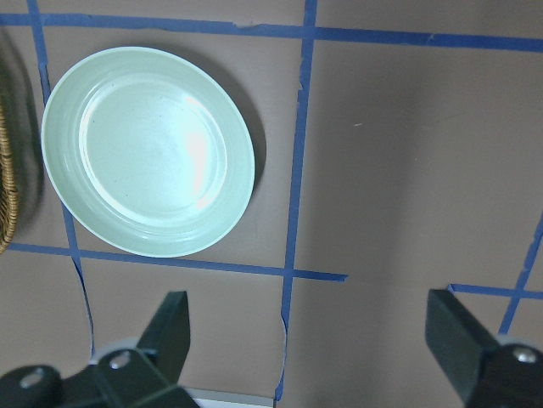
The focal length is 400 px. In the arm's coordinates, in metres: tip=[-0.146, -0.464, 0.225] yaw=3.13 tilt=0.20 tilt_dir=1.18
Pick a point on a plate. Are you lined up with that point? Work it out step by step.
Plate: at (148, 148)
Spot straight below the gripper: (313, 151)
Gap right in the picture: about -0.156 m
Gap up in the picture: about 0.005 m
Picture right, in the arm's axes = (cos(yaw), sin(yaw)) = (cos(3.13), sin(3.13)) = (-1.000, 0.012)
Picture up, in the arm's axes = (-sin(yaw), cos(yaw)) = (-0.012, -1.000)
Move = gap right * picture right + gap up * picture up = -0.156 * (-1.000, 0.012) + 0.005 * (-0.012, -1.000) = (0.156, -0.007) m
Goal = tip + move = (-0.146, -0.464) + (0.156, -0.007) = (0.010, -0.471) m
Length of the move = sqrt(0.156^2 + (-0.007)^2) = 0.156 m
Lined up (within 0.02 m)? 0.156 >= 0.02, so no
